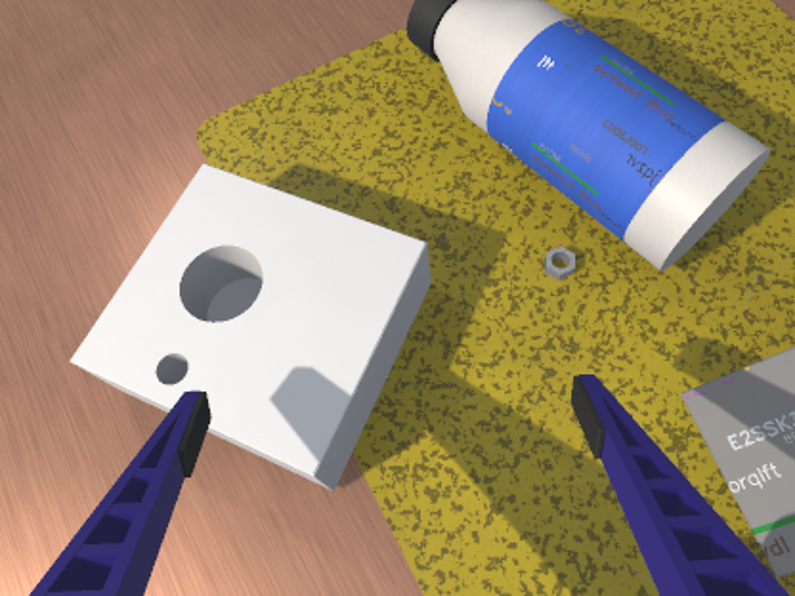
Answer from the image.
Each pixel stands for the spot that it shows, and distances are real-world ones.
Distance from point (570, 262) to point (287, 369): 10.3 cm
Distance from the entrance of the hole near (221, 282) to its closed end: 2.4 cm
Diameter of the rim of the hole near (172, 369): 1.0 cm
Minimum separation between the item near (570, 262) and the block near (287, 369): 4.0 cm
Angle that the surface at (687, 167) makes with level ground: 22 degrees
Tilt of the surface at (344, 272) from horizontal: 0 degrees
